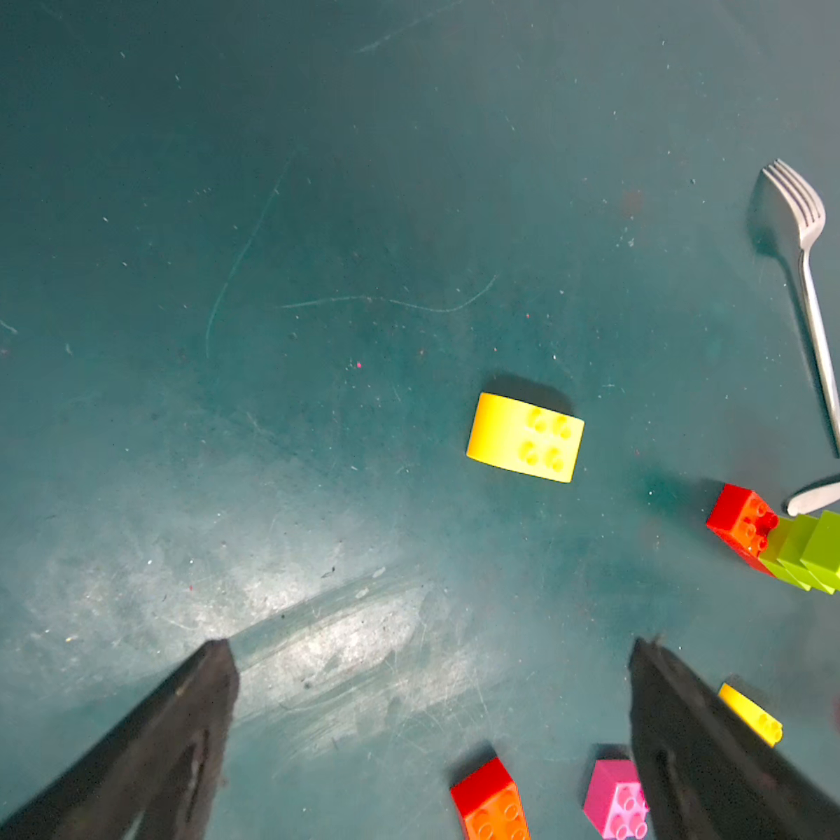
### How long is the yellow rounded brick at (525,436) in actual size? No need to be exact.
Best guess, 6 cm.

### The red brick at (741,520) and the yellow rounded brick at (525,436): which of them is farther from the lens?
The red brick is deeper.

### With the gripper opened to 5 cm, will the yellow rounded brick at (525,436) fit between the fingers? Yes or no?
Yes.

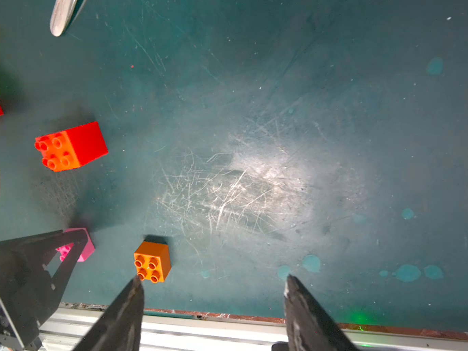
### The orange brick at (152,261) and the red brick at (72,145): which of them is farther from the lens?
The orange brick is deeper.

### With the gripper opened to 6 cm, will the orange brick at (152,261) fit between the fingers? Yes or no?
Yes.

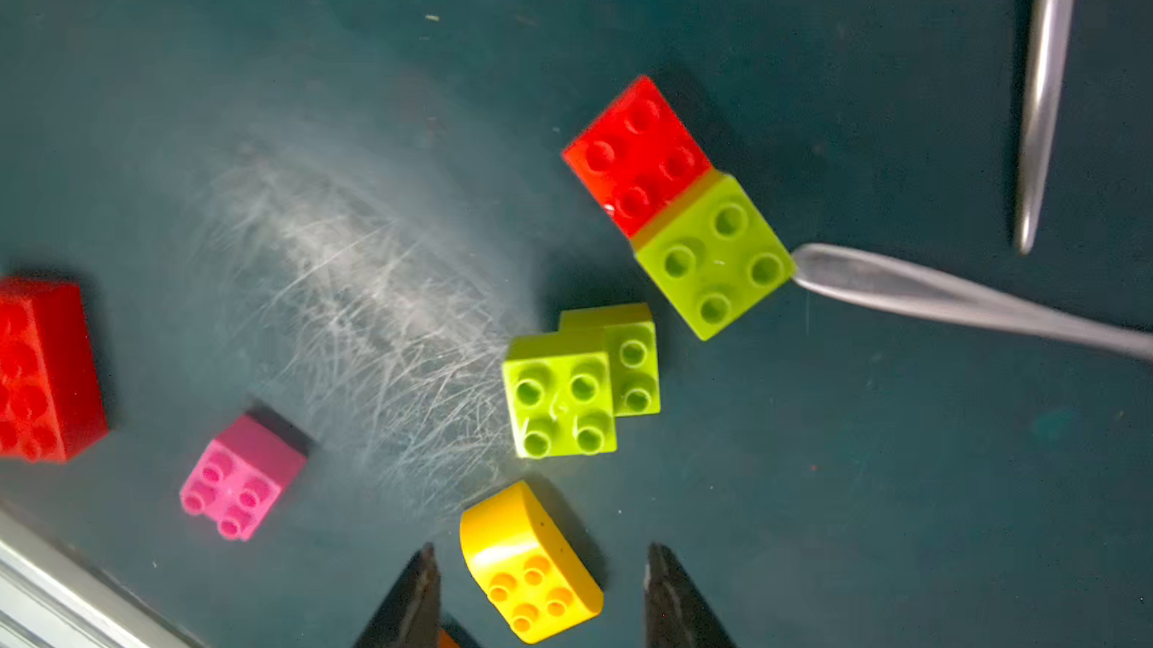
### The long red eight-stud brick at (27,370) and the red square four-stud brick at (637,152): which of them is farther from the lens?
The long red eight-stud brick is deeper.

